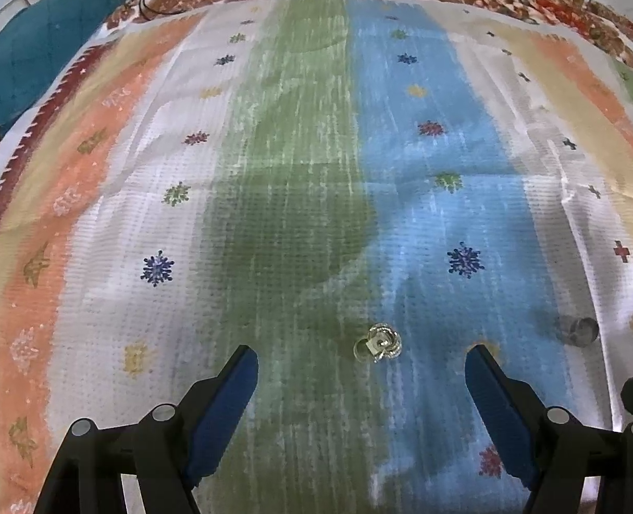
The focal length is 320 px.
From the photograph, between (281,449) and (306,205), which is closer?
(281,449)

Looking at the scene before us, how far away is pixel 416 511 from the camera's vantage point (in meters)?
0.11

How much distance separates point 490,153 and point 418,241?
0.10m

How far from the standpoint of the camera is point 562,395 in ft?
0.42

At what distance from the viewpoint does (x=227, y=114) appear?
243 millimetres

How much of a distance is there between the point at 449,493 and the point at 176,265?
196mm

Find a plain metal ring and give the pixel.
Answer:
(581, 331)

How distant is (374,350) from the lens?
0.16m

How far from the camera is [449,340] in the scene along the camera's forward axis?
0.510ft

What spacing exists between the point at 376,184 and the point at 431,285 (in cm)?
7.6

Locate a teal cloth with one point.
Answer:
(1, 80)

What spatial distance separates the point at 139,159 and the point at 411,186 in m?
0.21

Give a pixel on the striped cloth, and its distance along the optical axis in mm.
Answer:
[302, 159], 217 mm

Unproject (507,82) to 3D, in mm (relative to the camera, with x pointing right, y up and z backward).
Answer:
(194, 190, -258)

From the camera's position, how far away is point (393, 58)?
276mm

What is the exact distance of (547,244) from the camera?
17.2 centimetres

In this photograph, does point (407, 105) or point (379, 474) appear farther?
point (407, 105)

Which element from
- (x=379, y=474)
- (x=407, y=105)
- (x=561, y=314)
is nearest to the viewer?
(x=379, y=474)

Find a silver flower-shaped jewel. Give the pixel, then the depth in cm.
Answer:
(379, 341), 15.8 cm

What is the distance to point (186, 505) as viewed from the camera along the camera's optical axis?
4.4cm

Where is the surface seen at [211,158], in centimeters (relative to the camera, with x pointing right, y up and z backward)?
(-7.9, 7.3, -22.2)
